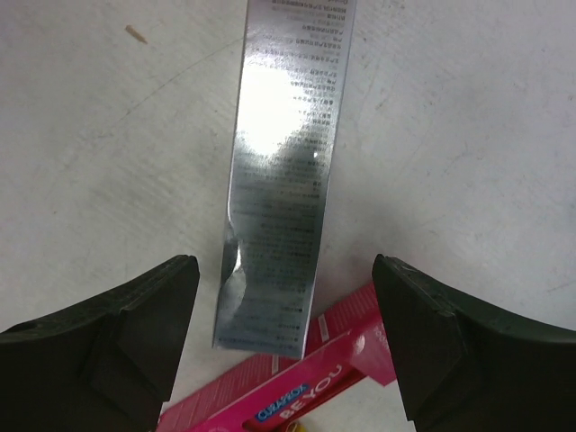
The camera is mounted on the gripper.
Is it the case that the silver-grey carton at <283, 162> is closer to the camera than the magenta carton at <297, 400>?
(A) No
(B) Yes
(B) Yes

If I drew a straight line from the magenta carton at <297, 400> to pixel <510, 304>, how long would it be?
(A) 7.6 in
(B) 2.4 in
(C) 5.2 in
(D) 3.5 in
(C) 5.2 in

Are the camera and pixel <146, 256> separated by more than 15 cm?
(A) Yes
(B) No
(A) Yes

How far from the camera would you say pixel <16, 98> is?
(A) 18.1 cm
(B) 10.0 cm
(A) 18.1 cm

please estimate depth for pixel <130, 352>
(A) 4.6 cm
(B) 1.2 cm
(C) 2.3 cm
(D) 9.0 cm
(D) 9.0 cm

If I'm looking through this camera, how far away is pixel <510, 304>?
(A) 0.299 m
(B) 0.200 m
(B) 0.200 m

